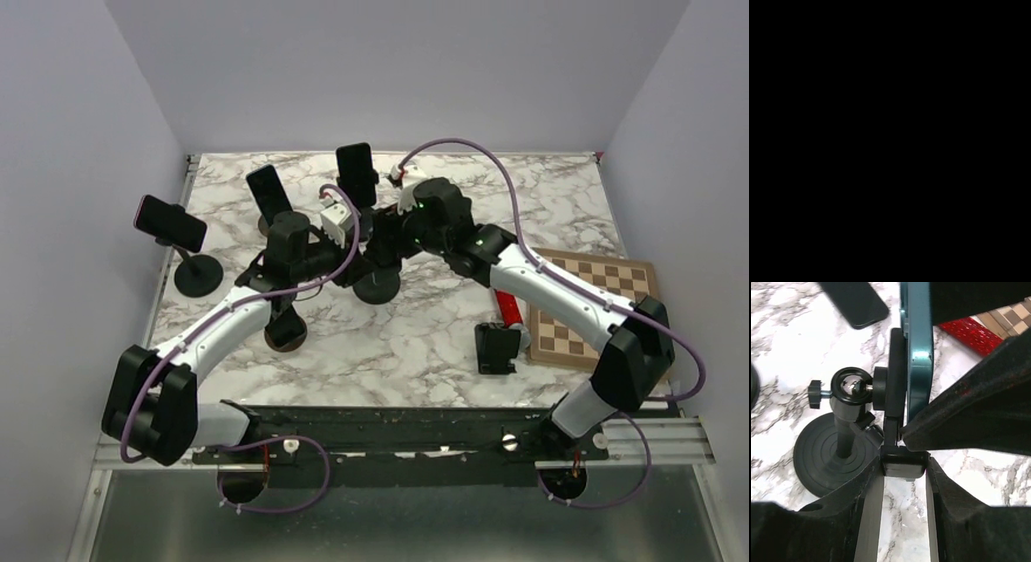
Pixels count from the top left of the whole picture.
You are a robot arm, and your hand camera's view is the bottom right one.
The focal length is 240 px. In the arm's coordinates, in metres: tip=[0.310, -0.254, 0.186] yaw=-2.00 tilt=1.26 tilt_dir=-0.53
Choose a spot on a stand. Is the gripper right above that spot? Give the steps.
Stand: at (835, 455)
Spot straight below the gripper: (905, 463)
Gap right in the image ~ -0.048 m
Gap up in the image ~ 0.042 m
Image right, in the arm's axes = (cos(yaw), sin(yaw)) = (cos(-2.00), sin(-2.00)) = (-0.416, -0.909)
Image up, in the arm's axes = (-sin(yaw), cos(yaw)) = (0.909, -0.416)
Move = gap right * image right + gap up * image up = -0.048 * (-0.416, -0.909) + 0.042 * (0.909, -0.416) = (0.058, 0.026) m
New position = tip + move = (0.310, -0.254) + (0.058, 0.026) = (0.368, -0.228) m
Distance to move = sqrt(0.058**2 + 0.026**2) = 0.064 m
Lined up (within 0.02 m)? 0.064 >= 0.02, so no
